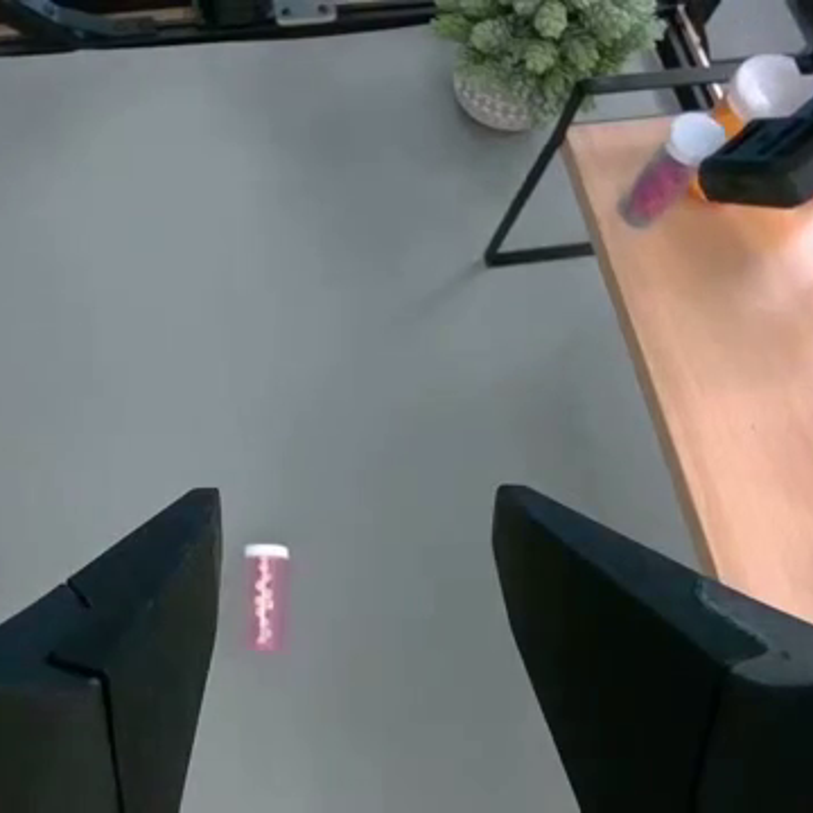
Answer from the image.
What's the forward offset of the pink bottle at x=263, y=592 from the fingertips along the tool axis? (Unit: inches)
approx. 11.4 in
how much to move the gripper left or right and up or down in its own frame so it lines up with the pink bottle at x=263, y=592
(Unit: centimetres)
left by 3.6 cm, then down by 21.4 cm
